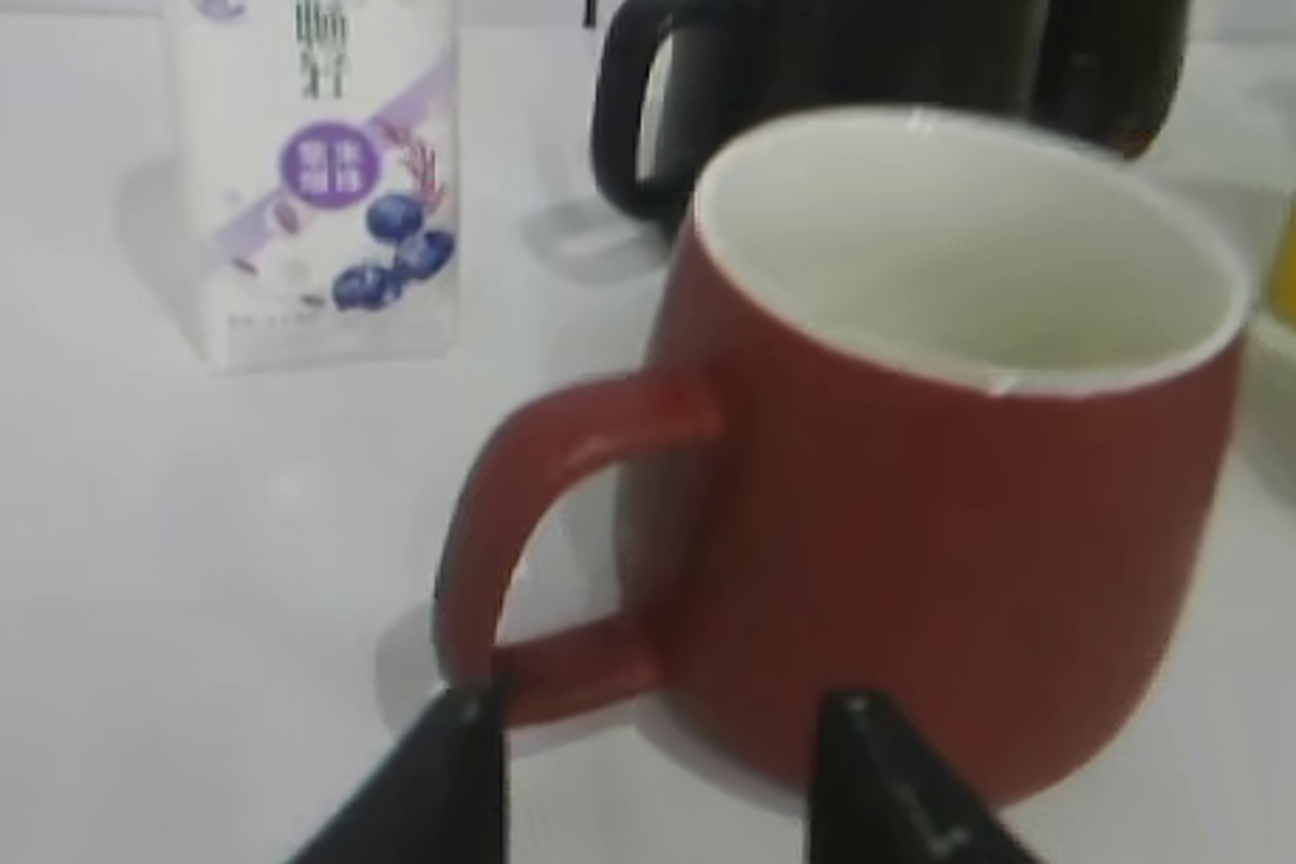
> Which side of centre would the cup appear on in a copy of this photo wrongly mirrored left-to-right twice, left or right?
right
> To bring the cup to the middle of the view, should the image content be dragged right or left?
left
